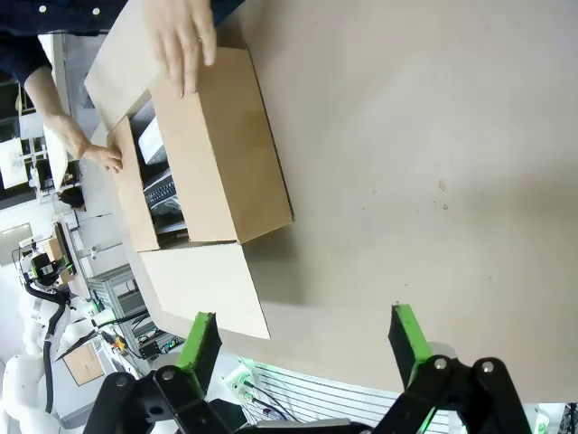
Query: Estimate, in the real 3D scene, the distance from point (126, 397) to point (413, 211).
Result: approximately 31.3 centimeters
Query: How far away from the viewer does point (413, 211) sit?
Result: approximately 33.0 centimeters
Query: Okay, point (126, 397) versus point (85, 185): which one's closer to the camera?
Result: point (126, 397)
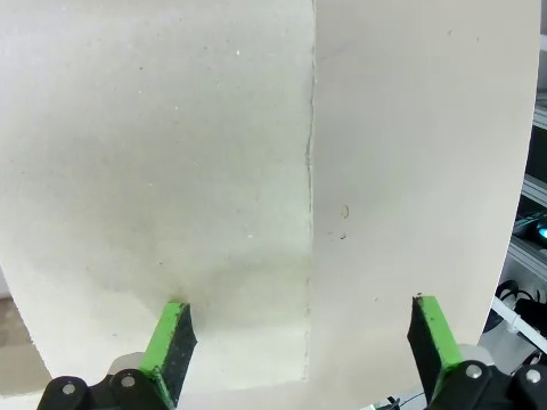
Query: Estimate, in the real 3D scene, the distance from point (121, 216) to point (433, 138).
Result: approximately 26.3 centimeters
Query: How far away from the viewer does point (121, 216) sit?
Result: approximately 12.8 centimeters
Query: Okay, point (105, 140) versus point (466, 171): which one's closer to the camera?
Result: point (105, 140)
